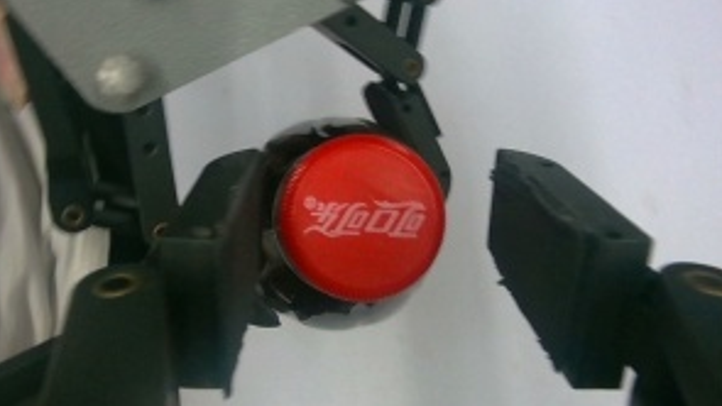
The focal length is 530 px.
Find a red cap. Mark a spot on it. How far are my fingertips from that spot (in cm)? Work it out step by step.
Where the fingertips would meet: at (370, 199), depth ≈ 11.2 cm
Red cap: at (361, 204), depth ≈ 9.6 cm
Ahead = object depth - fingertip depth = 9.6 - 11.2 = -1.6 cm
Right of the fingertips ≈ -0.3 cm
Down from the fingertips ≈ 0.0 cm
Straight-line distance = √(ahead² + right² + down²) = √((-1.6)² + (-0.3)² + 0.0²) = 1.6 cm
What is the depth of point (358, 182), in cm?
9.7
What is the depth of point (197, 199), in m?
0.084
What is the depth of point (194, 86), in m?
0.310
